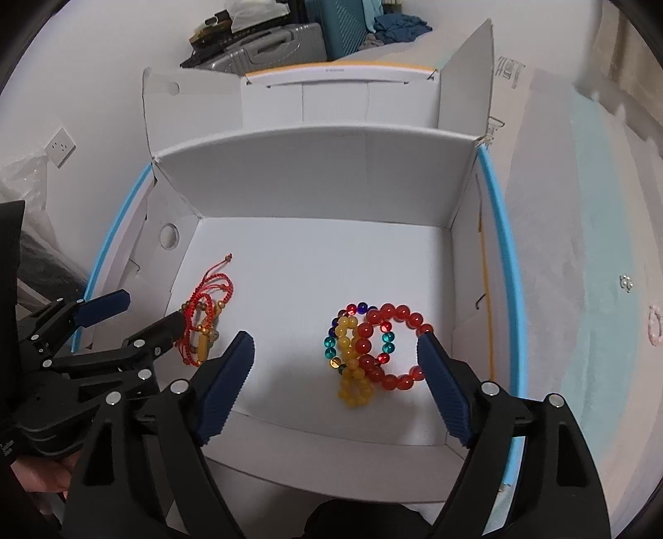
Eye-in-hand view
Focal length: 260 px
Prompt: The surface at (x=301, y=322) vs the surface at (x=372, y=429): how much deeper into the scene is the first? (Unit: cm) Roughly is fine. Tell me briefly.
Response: Estimated 5 cm.

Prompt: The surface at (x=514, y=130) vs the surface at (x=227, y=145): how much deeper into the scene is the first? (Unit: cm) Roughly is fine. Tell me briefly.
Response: Estimated 16 cm.

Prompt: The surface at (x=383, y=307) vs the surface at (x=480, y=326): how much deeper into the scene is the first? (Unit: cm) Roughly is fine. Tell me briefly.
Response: Estimated 7 cm.

